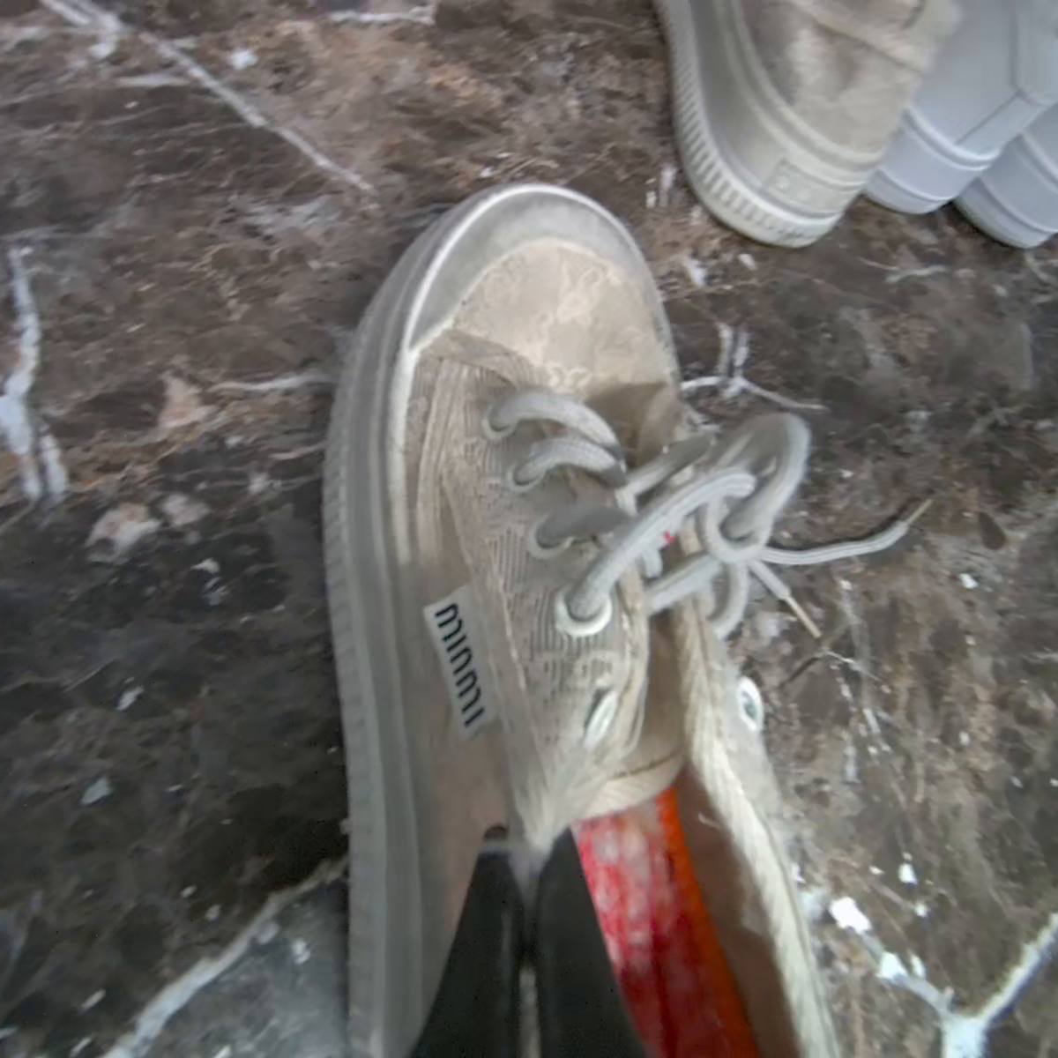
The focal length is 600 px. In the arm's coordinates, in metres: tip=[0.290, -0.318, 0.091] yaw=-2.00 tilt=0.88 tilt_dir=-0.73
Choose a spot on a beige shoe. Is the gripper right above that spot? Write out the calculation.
Beige shoe: at (525, 475)
Where the gripper would land: (423, 810)
Gap right in the picture ≈ 0.001 m
Gap up in the picture ≈ 0.060 m
Picture right, in the arm's axes = (cos(yaw), sin(yaw)) = (cos(-2.00), sin(-2.00)) = (-0.416, -0.909)
Picture up, in the arm's axes = (-sin(yaw), cos(yaw)) = (0.909, -0.416)
Move = gap right * picture right + gap up * picture up = 0.001 * (-0.416, -0.909) + 0.060 * (0.909, -0.416) = (0.054, -0.026) m
Goal = tip + move = (0.290, -0.318) + (0.054, -0.026) = (0.344, -0.344) m
Length of the move = sqrt(0.054^2 + (-0.026)^2) = 0.060 m
Lined up (within 0.02 m)? 0.060 >= 0.02, so no
